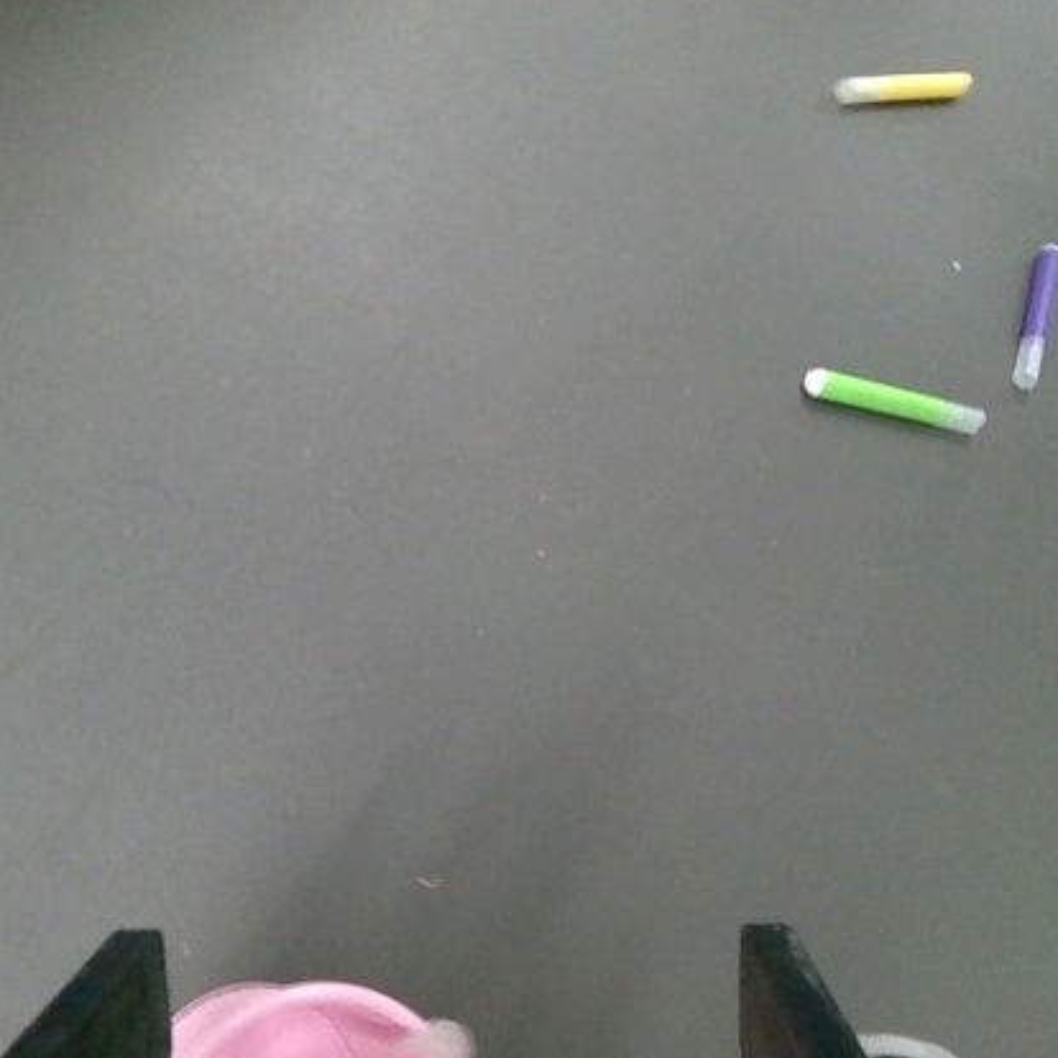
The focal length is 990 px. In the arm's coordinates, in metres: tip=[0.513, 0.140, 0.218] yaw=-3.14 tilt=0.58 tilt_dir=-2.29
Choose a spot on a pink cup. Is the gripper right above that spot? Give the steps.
Pink cup: pixel (251, 1041)
Spot straight below the gripper: (252, 977)
Offset right in the image ≈ -0.004 m
Offset up in the image ≈ -0.020 m
Image right, in the arm's axes = (cos(yaw), sin(yaw)) = (cos(-3.14), sin(-3.14)) = (-1.000, -0.002)
Image up, in the arm's axes = (-sin(yaw), cos(yaw)) = (0.002, -1.000)
Move = offset right × image right + offset up × image up = -0.004 × (-1.000, -0.002) + (-0.020) × (0.002, -1.000) = (0.004, 0.020) m
Target = tip + move = (0.513, 0.140) + (0.004, 0.020) = (0.517, 0.160) m
Distance to move = √(0.004² + 0.020²) = 0.02040 m
Lined up (within 0.02 m)? 0.02040 ≥ 0.02, so no
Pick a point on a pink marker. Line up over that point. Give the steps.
Pink marker: pixel (435, 1054)
Spot straight below the gripper: (252, 977)
Offset right in the image ≈ 0.040 m
Offset up in the image ≈ -0.021 m
Image right, in the arm's axes = (cos(yaw), sin(yaw)) = (cos(-3.14), sin(-3.14)) = (-1.000, -0.002)
Image up, in the arm's axes = (-sin(yaw), cos(yaw)) = (0.002, -1.000)
Move = offset right × image right + offset up × image up = 0.040 × (-1.000, -0.002) + (-0.021) × (0.002, -1.000) = (-0.040, 0.021) m
Target = tip + move = (0.513, 0.140) + (-0.040, 0.021) = (0.473, 0.161) m
Distance to move = √((-0.040)² + 0.021²) = 0.045 m
Lined up to begin with (within 0.02 m)? 0.045 ≥ 0.02, so no
